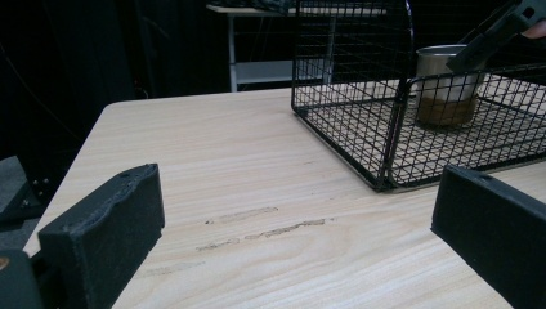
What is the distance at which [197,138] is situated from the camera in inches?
13.39

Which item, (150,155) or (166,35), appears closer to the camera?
(150,155)

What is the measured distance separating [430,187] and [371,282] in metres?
0.129

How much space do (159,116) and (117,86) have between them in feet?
3.073

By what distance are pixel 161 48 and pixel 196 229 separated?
1.590 m

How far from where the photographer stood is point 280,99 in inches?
18.32

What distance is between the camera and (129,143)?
0.330 m

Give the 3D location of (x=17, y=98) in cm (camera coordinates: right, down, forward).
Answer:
(-101.4, -22.3, 110.0)

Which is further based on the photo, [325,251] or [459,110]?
[459,110]

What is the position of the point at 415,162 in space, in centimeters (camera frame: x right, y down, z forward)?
(14.8, 0.8, 28.9)

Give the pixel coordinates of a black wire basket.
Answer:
(394,133)

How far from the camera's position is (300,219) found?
0.215 meters

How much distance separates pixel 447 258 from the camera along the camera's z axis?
18.3 centimetres

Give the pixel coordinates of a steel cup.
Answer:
[443,80]

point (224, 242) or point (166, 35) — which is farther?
point (166, 35)

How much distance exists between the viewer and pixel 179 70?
1.632 meters

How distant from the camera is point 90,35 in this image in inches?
41.83

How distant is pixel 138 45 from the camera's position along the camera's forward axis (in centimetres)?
139.0

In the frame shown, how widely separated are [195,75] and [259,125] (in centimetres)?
145.0
